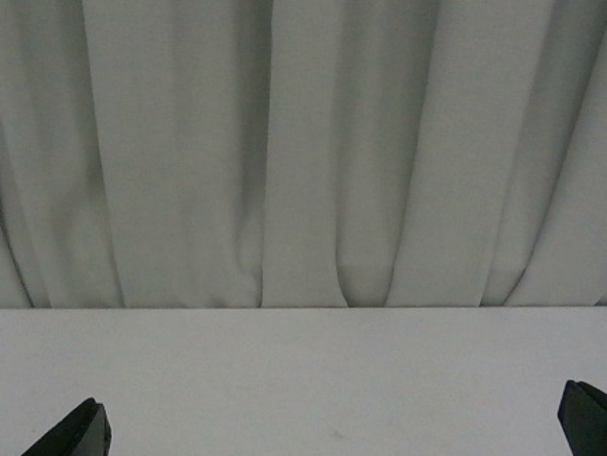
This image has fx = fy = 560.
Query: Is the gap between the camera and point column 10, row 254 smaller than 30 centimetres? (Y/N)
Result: N
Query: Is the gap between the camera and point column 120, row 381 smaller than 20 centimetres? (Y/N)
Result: N
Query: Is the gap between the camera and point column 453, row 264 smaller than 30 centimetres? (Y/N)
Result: N
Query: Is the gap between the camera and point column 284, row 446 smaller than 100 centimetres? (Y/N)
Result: Y
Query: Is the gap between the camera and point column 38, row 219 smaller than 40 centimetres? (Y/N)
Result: N
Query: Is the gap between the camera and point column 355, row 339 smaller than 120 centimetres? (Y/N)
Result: Y
